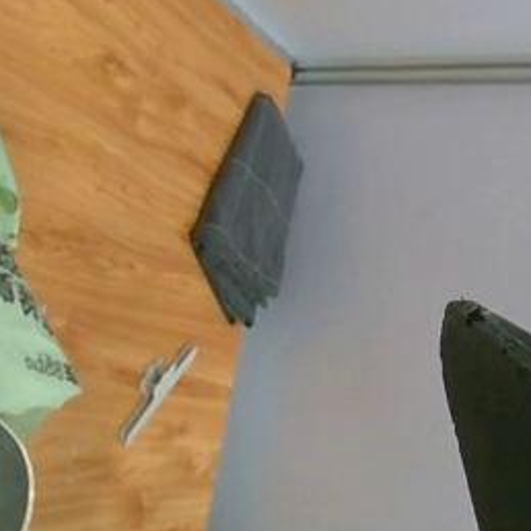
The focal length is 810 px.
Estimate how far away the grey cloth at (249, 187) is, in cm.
104.4
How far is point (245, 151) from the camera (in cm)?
100.5
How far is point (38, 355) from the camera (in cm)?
48.0
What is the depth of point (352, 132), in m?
1.132
